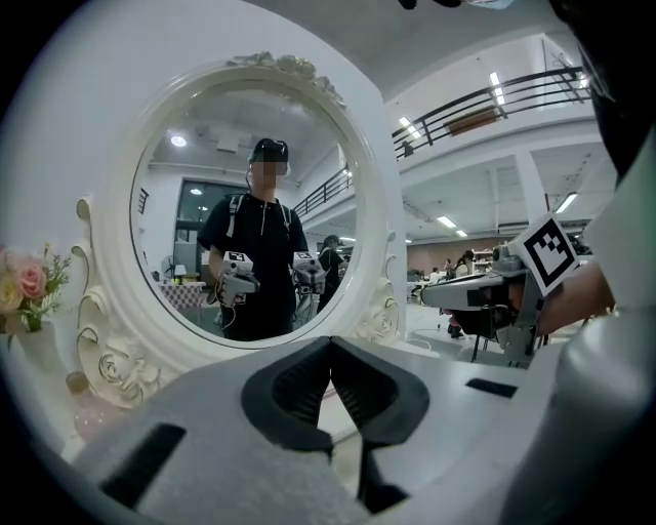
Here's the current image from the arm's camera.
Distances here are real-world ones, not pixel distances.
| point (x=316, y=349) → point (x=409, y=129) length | 3.88 m |
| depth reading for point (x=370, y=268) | 0.33 m |
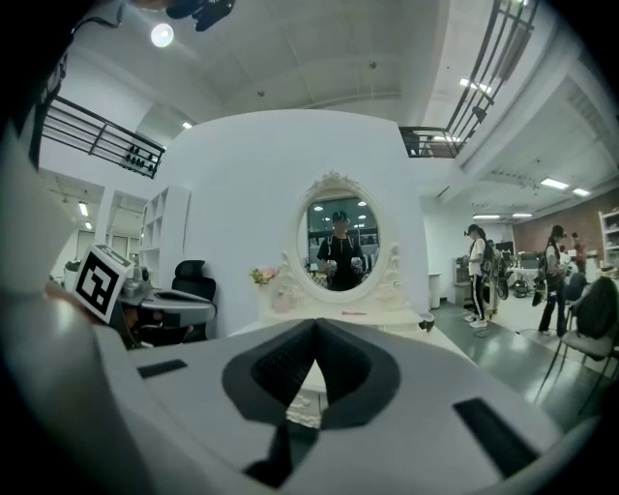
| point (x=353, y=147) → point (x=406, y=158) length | 0.33 m |
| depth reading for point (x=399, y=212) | 0.69 m |
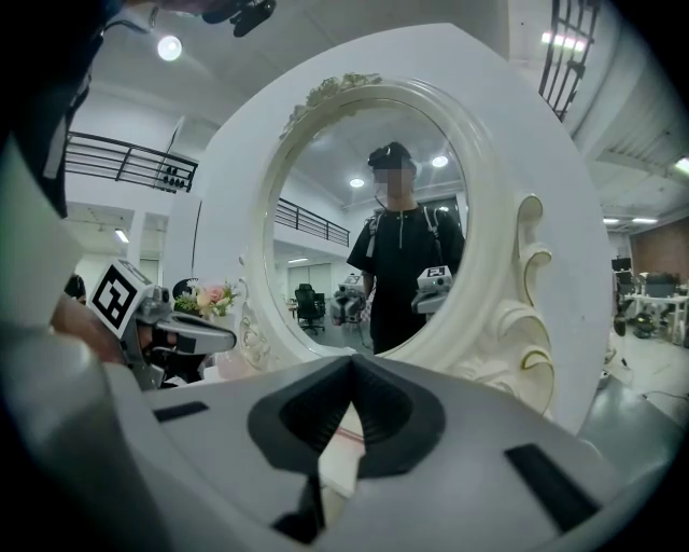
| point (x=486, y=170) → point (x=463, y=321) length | 0.18 m |
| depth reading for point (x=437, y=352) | 0.16 m |
